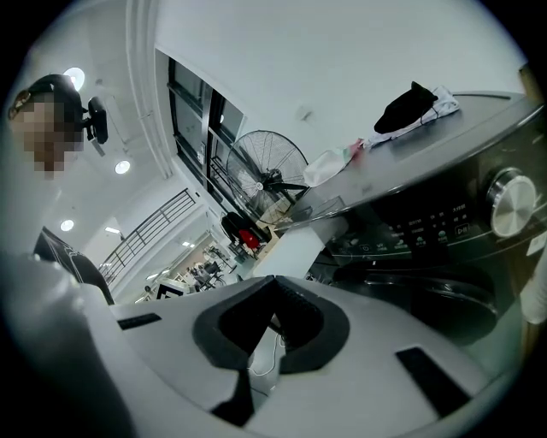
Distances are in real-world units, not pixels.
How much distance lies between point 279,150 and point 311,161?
0.300 metres

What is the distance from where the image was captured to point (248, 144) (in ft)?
2.962

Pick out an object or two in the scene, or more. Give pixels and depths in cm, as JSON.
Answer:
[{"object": "drawer", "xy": [295, 248], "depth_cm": 30.0}]

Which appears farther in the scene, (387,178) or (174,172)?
(174,172)

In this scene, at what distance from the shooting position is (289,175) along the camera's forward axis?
3.084 ft

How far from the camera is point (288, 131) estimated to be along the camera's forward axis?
0.929m

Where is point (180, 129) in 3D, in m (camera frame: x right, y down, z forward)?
(-2.865, -2.576, 3.006)

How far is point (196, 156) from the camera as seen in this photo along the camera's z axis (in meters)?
3.494

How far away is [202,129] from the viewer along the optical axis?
1988 mm

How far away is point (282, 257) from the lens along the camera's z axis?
0.308 m

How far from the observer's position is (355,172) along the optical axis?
261mm

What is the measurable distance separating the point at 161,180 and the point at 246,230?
4.492m

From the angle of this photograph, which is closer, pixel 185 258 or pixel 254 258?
pixel 254 258

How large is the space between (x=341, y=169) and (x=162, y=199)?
6126 millimetres

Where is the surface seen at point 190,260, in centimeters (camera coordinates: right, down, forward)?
(-331.3, 182.6, 438.1)

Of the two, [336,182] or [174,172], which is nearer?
[336,182]

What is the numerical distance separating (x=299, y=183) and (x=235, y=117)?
66.70 inches

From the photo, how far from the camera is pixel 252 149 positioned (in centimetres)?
92.7
